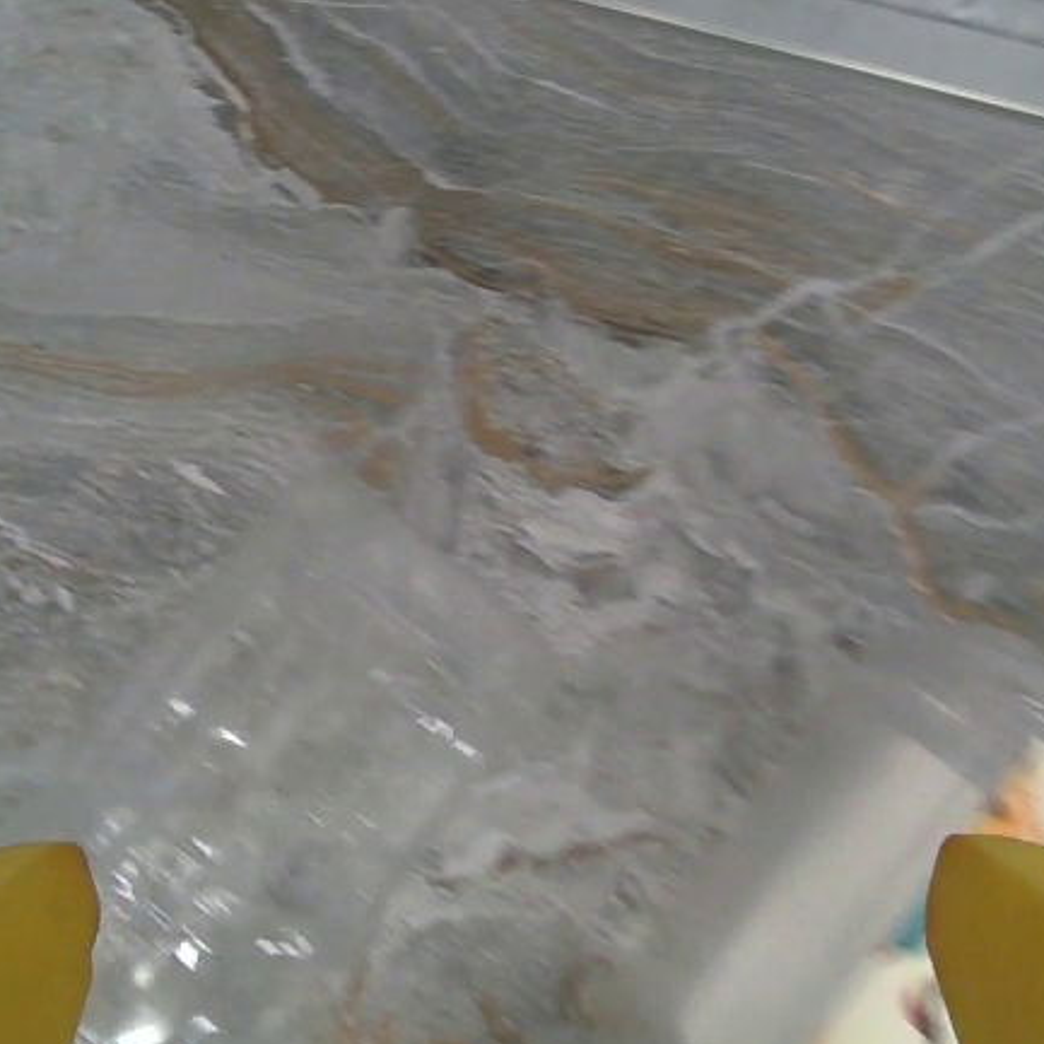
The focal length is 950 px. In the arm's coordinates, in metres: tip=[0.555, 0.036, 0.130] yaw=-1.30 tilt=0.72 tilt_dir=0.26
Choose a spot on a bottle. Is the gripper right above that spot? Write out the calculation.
Bottle: pixel (345, 681)
Spot straight below the gripper: (500, 846)
Gap right in the picture ~ -0.032 m
Gap up in the picture ~ 0.034 m
Picture right, in the arm's axes = (cos(yaw), sin(yaw)) = (cos(-1.30), sin(-1.30)) = (0.267, -0.964)
Picture up, in the arm's axes = (-sin(yaw), cos(yaw)) = (0.964, 0.267)
Move = gap right * picture right + gap up * picture up = -0.032 * (0.267, -0.964) + 0.034 * (0.964, 0.267) = (0.024, 0.040) m
Target = tip + move = (0.555, 0.036) + (0.024, 0.040) = (0.579, 0.076) m
Length of the move = sqrt(0.024**2 + 0.040**2) = 0.047 m
Lined up (within 0.02 m)? 0.047 >= 0.02, so no
